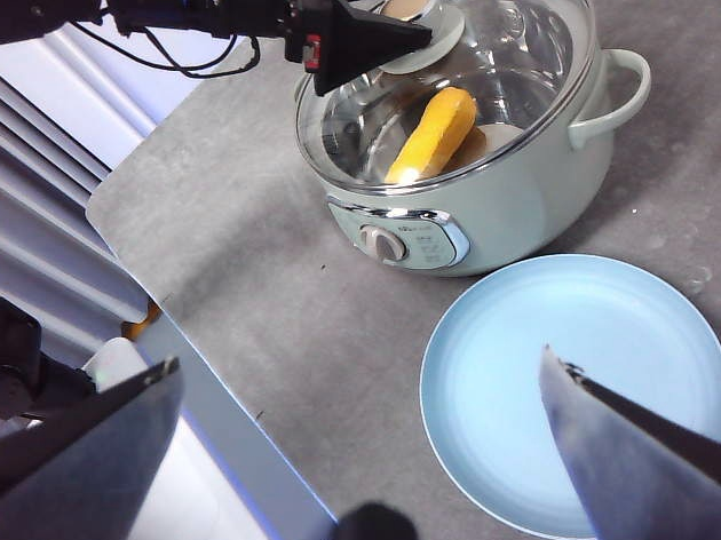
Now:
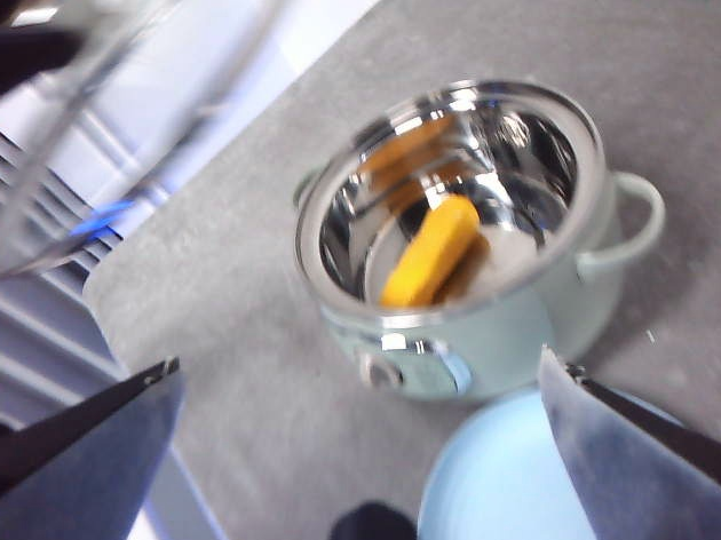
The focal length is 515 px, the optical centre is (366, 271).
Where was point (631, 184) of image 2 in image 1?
[621, 56]
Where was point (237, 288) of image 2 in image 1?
[240, 198]
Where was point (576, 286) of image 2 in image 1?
[567, 153]
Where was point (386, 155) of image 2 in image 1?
hidden
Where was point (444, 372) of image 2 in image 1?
[444, 240]
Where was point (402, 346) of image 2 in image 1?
[404, 214]
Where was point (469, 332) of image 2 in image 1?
[469, 196]
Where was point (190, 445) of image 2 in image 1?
[205, 336]
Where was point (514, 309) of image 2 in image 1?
[510, 172]
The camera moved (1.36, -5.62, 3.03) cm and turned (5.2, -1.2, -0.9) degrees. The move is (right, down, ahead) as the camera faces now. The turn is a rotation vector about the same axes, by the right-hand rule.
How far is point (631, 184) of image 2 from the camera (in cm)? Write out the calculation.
Same point in image 1: (621, 56)
Lens distortion: small
With the camera's turn undone = (621, 56) rotated by (-5.2, 1.2, 0.9) degrees = (629, 111)
Shift in y = 111 - 184 = -73 px
Pixels from centre = 111 - 271 = -160 px
Depth = (focal length * move down - pixels from centre * move ahead) / shift = (515 * (-5.62) - (-160) * 3.03) / (-73) = (-2894.3 - (-484.8)) / (-73) = -2409.5 / (-73) = 33.0 cm
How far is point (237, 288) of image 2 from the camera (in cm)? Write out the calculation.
Same point in image 1: (240, 198)
Lens distortion: small
With the camera's turn undone = (240, 198) rotated by (-5.2, 1.2, 0.9) degrees = (253, 244)
Shift in y = 244 - 288 = -44 px
Pixels from centre = 244 - 271 = -27 px
Depth = (focal length * move down - pixels from centre * move ahead) / shift = (515 * (-5.62) - (-27) * 3.03) / (-44) = (-2894.3 - (-81.81)) / (-44) = -2812.49 / (-44) = 63.9 cm
